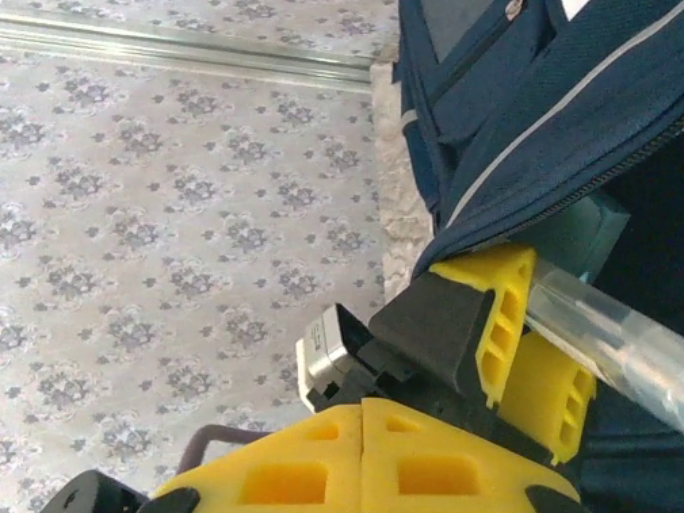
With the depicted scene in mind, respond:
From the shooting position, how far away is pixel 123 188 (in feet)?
2.063

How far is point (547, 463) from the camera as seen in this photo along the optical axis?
0.196 m

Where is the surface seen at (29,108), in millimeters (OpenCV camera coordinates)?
(-363, -172, 610)

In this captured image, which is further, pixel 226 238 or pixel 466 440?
pixel 226 238

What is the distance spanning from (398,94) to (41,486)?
0.566 meters

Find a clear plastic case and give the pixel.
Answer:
(638, 364)

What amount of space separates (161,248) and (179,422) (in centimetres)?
20.0

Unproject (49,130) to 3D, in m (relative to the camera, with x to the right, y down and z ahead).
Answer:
(-0.341, -0.147, 0.613)

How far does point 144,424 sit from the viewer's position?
1.946 ft

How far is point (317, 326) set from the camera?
0.281m

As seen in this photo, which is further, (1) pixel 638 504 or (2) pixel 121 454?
(2) pixel 121 454

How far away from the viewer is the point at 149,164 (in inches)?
25.30

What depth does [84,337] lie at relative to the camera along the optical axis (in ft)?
1.935

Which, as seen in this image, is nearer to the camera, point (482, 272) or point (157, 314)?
point (482, 272)

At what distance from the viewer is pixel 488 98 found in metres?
0.328

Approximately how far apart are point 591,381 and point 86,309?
54.1 centimetres

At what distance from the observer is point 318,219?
0.696m

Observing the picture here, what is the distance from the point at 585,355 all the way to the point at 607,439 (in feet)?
0.346
